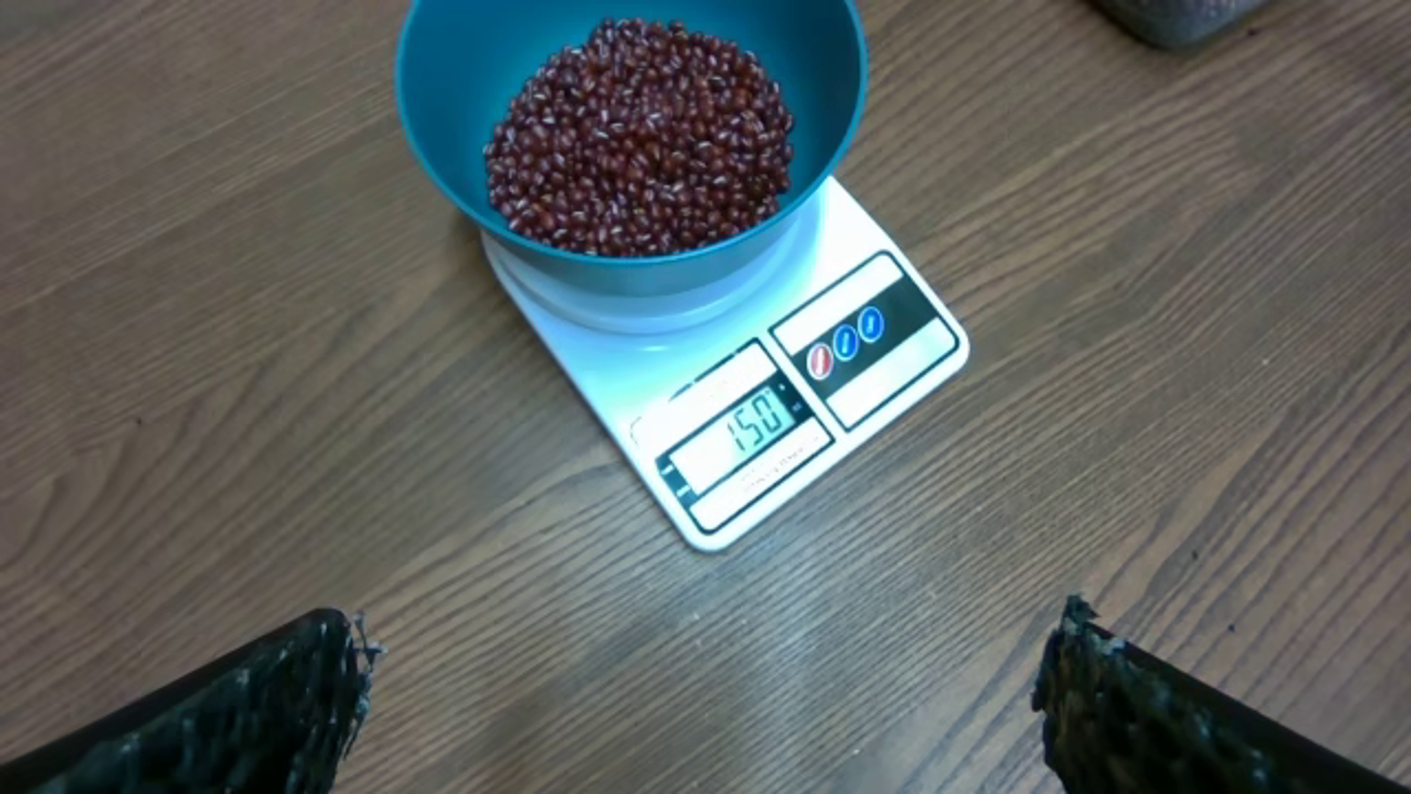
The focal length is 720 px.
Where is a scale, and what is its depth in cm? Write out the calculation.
Position in the image: (741, 376)
Opposite edges: (590, 405), (861, 207)
Size in the image = sqrt((861 - 590)^2 + (405 - 207)^2) = 336 px
Real size ≈ 15.1 cm
Distance from the camera = focal length * real size / size in the image = 720 * 15.1 / 336 = 32.4 cm
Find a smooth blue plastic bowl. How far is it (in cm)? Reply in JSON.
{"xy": [477, 45], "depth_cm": 28.7}
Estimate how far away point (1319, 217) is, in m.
0.36
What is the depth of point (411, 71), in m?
0.25
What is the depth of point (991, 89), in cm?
37.7
